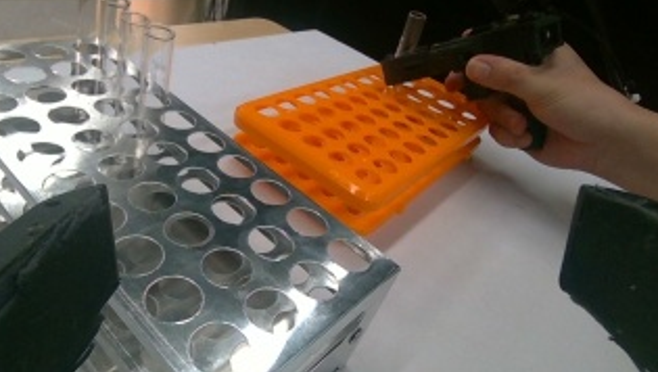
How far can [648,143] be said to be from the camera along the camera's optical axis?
35.9 cm

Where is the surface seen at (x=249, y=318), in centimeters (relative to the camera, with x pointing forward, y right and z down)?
(14.9, -2.7, 4.4)

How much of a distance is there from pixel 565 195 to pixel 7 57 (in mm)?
474

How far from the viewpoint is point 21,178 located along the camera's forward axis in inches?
6.59

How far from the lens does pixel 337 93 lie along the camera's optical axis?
384 millimetres

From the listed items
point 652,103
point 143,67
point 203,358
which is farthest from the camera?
point 652,103

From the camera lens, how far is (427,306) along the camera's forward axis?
285 millimetres

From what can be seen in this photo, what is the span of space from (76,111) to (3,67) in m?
0.056

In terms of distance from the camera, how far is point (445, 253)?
0.333m

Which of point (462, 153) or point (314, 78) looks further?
point (314, 78)

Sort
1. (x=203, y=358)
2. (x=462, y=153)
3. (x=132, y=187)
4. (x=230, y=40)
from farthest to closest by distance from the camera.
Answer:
(x=230, y=40), (x=462, y=153), (x=132, y=187), (x=203, y=358)

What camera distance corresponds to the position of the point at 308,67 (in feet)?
1.780

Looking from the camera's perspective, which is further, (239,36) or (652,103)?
(652,103)

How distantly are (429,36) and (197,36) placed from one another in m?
0.800

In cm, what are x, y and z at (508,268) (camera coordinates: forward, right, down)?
(34.0, 12.9, 6.0)

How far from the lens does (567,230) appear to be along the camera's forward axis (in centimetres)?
40.7

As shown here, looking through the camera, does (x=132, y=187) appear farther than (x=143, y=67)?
No

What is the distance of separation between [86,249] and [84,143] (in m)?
0.142

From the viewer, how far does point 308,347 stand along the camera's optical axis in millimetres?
150

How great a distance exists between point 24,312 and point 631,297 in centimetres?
9.7

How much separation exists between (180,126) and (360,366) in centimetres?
15.5

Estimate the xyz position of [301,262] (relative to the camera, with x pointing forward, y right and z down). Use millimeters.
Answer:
(178, -11, 30)

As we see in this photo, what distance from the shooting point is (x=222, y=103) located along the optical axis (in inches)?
16.32
